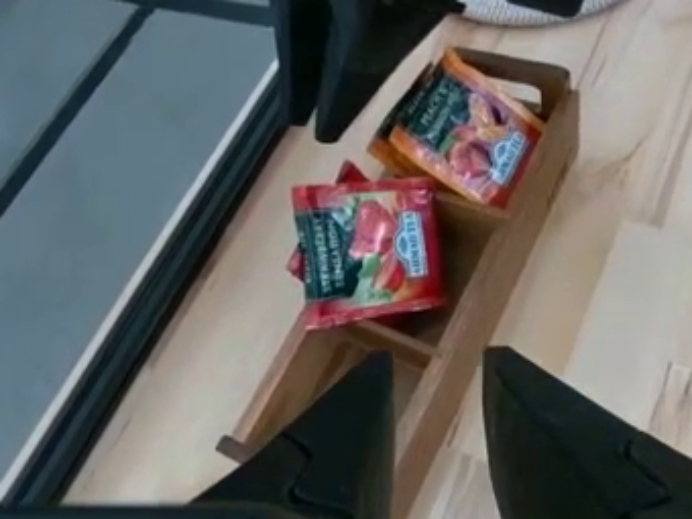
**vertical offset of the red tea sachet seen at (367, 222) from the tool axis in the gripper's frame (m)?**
down: 0.032

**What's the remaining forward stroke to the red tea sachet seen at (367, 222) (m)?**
0.206

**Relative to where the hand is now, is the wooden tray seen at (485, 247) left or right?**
right

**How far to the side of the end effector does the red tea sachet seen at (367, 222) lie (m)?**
left: 0.018

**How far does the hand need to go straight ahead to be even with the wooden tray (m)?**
0.228

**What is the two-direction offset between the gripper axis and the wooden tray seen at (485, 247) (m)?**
right: 0.042 and down: 0.051

